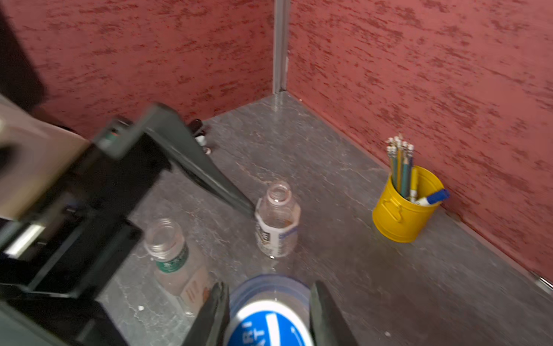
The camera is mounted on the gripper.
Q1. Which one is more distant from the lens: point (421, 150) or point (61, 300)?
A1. It would be point (421, 150).

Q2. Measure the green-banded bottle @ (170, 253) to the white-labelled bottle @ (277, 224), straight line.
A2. 132 mm

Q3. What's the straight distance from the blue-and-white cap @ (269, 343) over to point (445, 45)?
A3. Looks like 557 mm.

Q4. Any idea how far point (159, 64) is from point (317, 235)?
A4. The distance is about 567 mm.

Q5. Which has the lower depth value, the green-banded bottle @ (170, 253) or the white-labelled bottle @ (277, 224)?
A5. Looks like the green-banded bottle.

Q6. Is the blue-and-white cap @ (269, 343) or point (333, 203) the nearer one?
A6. The blue-and-white cap @ (269, 343) is in front.

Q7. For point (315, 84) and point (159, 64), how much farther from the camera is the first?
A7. About 145 mm further away.

